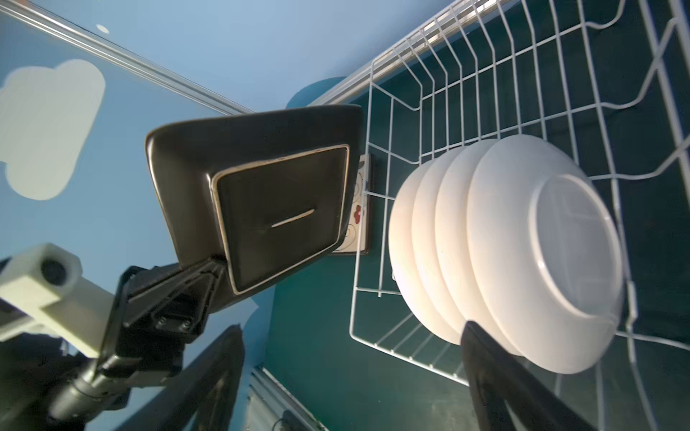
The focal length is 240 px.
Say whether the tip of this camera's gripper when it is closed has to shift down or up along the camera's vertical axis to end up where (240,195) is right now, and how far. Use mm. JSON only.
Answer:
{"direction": "up", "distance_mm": 51}

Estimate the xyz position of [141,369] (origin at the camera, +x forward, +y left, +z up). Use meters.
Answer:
(0.191, 0.163, -0.128)

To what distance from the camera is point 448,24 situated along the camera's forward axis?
38.4 centimetres

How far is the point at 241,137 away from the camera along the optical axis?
19.0cm

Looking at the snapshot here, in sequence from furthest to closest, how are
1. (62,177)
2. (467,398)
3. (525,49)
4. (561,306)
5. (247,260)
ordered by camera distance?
(62,177), (525,49), (467,398), (247,260), (561,306)

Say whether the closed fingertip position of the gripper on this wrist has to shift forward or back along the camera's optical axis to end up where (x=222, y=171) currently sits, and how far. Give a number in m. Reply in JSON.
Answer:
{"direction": "forward", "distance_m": 0.090}

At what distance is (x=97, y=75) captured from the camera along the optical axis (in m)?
0.586

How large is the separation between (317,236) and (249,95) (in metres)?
0.614

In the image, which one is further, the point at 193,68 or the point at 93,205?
the point at 193,68

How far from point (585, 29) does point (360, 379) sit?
24.27 inches

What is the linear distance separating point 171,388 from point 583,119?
43.1 cm

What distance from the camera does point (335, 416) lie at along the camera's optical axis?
48.3cm

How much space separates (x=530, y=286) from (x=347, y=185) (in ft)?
0.598

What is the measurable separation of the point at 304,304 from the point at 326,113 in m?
0.537

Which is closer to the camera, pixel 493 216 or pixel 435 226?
pixel 493 216

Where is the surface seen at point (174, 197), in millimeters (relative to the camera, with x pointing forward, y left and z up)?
(179, 129, -1)

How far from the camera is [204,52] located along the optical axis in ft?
1.939

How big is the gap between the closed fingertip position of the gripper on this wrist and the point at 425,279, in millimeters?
147

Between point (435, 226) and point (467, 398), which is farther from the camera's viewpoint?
point (467, 398)

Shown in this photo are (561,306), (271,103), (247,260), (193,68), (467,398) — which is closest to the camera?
(561,306)

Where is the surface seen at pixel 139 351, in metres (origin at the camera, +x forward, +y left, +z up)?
(0.190, 0.164, -0.115)

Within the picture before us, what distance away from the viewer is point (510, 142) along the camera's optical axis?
0.227 meters

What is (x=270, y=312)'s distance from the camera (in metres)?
0.812

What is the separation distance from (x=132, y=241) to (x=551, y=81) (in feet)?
2.938

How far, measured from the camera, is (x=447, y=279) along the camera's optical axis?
0.679ft

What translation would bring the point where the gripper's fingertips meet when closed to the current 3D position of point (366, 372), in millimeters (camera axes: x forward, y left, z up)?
(357, -37, -258)

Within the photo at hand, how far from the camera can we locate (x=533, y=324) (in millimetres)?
181
